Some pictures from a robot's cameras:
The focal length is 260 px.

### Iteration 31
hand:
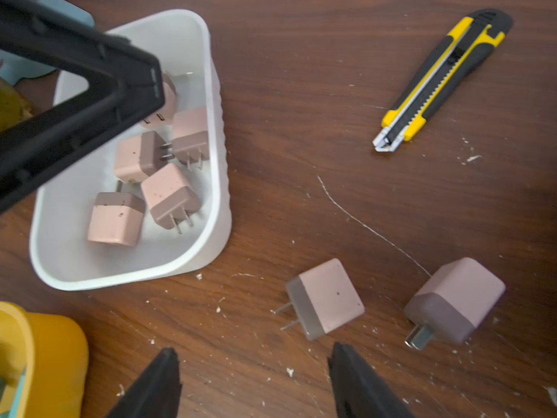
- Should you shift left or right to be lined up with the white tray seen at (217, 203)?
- Left.

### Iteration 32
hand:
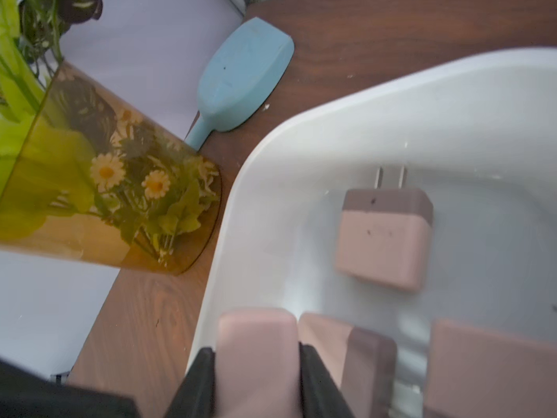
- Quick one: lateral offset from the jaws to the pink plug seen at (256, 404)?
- Right 0.1 in.

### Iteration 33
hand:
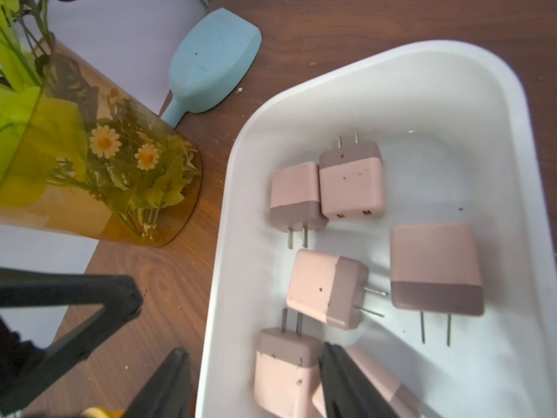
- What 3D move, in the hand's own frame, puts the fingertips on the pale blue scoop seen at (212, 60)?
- Left 1.8 in, then up 3.9 in, then forward 12.7 in.
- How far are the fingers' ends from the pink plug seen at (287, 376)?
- About 3.5 in.
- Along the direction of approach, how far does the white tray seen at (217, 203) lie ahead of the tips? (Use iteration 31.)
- About 4.5 in.
